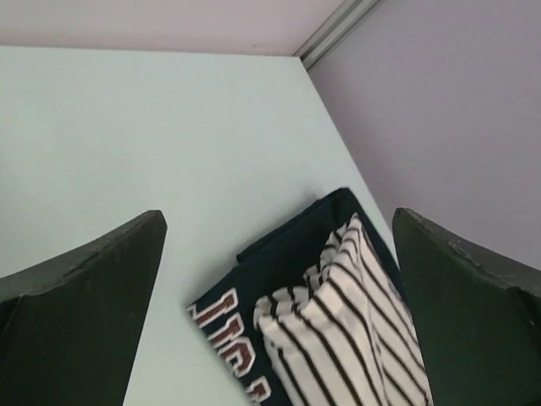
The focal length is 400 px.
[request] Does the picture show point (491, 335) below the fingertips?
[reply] yes
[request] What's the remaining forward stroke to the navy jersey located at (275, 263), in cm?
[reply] ~8.2 cm
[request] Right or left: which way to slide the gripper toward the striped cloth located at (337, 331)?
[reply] right
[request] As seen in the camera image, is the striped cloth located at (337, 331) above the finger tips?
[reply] no
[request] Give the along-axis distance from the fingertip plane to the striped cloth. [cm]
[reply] ~1.9 cm
